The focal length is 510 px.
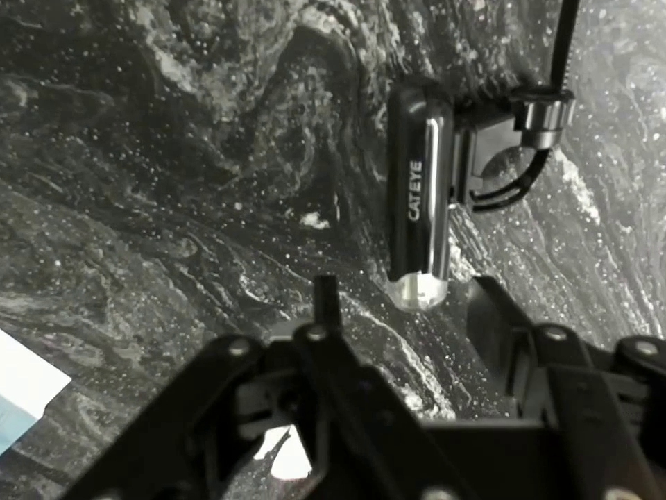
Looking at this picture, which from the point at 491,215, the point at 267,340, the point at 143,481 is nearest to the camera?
the point at 143,481

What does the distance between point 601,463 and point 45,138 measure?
24.8 cm

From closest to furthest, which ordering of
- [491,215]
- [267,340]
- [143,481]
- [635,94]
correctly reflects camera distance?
[143,481], [635,94], [491,215], [267,340]

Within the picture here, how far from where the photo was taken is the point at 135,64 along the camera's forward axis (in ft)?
0.688

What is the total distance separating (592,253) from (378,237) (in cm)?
9.0

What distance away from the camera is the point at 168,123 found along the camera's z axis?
0.220 m

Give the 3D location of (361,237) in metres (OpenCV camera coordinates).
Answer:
(0.013, -0.006, 0.234)

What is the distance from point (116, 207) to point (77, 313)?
83 millimetres

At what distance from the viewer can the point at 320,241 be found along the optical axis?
238 mm

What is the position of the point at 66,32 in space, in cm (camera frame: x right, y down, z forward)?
(-11.1, -9.0, 20.7)

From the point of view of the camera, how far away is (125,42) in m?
0.206

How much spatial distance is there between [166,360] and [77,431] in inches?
4.03

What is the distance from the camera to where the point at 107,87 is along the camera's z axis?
0.216m

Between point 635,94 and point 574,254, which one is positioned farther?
point 574,254

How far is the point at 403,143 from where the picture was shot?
18.7 centimetres

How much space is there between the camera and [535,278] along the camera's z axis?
232 millimetres

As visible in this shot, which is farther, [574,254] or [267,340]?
[267,340]

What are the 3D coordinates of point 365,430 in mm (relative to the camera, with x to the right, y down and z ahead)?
(5, 30, 86)

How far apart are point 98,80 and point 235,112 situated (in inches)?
2.42

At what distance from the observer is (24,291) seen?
0.285 metres

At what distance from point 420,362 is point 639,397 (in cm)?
15.2

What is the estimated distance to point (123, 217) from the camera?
249 mm

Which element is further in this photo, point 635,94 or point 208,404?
point 635,94
